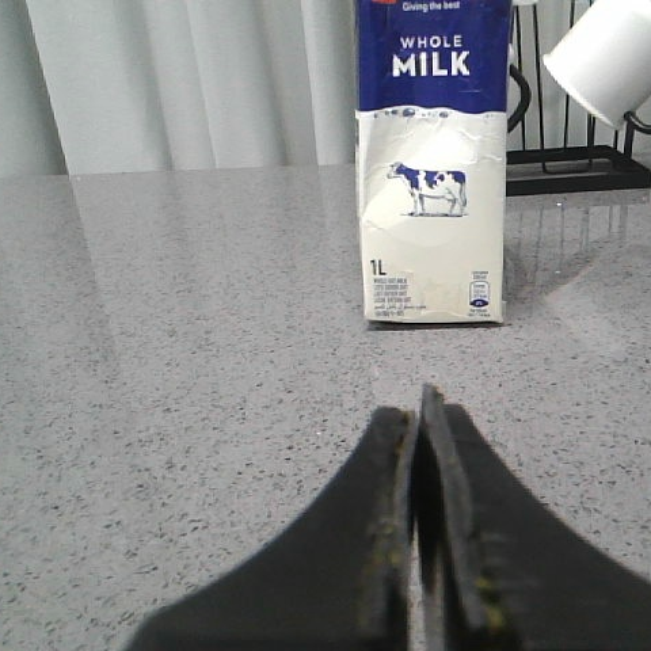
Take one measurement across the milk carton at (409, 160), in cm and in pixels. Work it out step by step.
Real span ≈ 7.1 cm
Endpoints: (356, 160), (503, 161)
Span in the image = sqrt((503 - 356)^2 + (161 - 160)^2) = 147 px
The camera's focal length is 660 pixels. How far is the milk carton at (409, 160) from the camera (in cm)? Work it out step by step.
Distance = focal length * real span / span in the image = 660 * 7.1 / 147 = 31.9 cm
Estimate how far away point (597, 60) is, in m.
0.53
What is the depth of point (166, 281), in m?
0.45
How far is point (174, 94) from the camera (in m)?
0.75
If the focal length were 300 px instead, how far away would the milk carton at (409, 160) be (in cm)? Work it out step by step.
Distance = focal length * real span / span in the image = 300 * 7.1 / 147 = 14.5 cm
